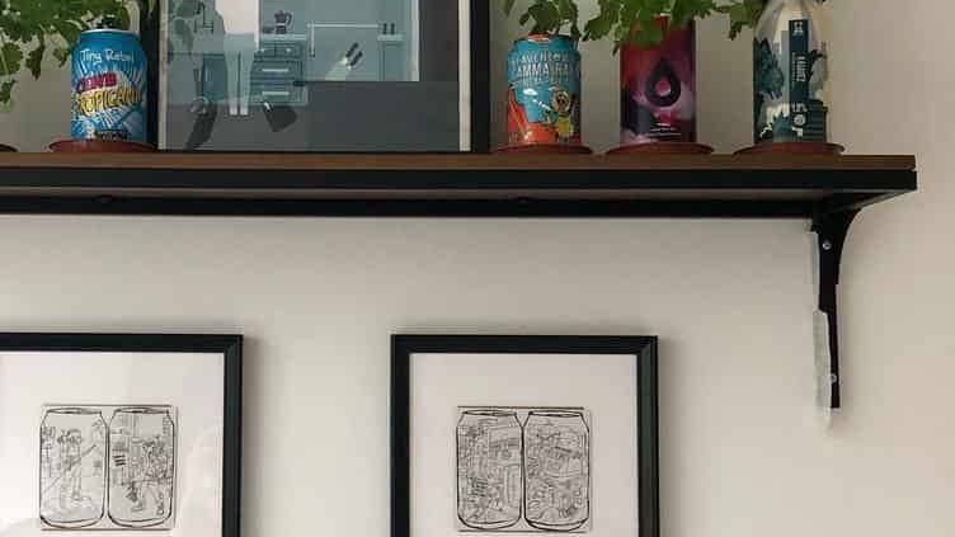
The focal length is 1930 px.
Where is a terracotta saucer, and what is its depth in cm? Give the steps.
Pixel: (790, 149)
Edge pixels: (734, 150), (841, 147)
Apparent size = √((841 − 734)² + (150 − 147)²) = 107 px
Real size ≈ 9.4 cm
Distance = focal length × real size ÷ apparent size = 1930 × 9.4 ÷ 107 = 169.6 cm
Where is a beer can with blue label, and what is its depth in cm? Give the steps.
Pixel: (108, 88)
Edge pixels: (106, 29), (109, 140)
Apparent size = √((109 − 106)² + (140 − 29)²) = 111 px
Real size ≈ 9.9 cm
Distance = focal length × real size ÷ apparent size = 1930 × 9.9 ÷ 111 = 172.1 cm
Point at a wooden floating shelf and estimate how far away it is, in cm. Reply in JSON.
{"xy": [314, 194], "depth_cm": 179.0}
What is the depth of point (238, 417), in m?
1.82
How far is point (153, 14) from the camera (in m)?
1.80
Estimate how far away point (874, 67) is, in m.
1.86
